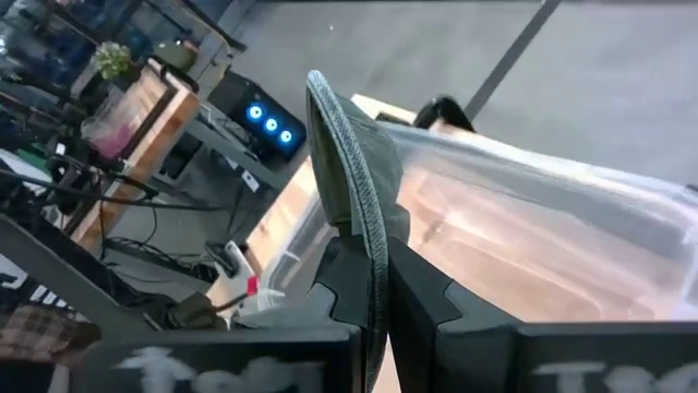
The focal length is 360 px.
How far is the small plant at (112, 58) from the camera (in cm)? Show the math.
Actual span ≈ 19.2 cm
Edge pixels: (97, 69), (127, 48)
Span in the image = √((127 − 97)² + (69 − 48)²) = 37 px
Depth = focal length × actual span ÷ span in the image = 360 × 19.2 ÷ 37 = 186.8 cm
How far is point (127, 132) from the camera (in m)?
1.445
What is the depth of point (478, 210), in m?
0.376
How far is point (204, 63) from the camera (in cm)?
418.9
